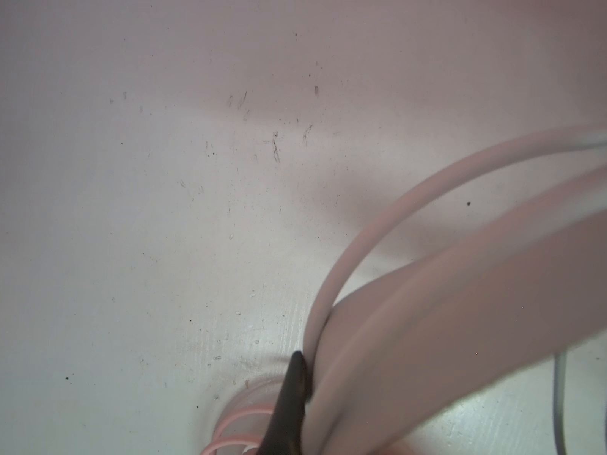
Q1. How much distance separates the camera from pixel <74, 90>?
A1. about 9.0 inches

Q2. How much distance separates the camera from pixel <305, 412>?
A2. about 2.7 inches

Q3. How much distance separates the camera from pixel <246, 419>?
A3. about 9.5 inches

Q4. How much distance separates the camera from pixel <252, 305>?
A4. about 9.0 inches

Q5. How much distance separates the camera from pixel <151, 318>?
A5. about 9.7 inches

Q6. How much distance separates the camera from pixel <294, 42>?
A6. about 7.6 inches

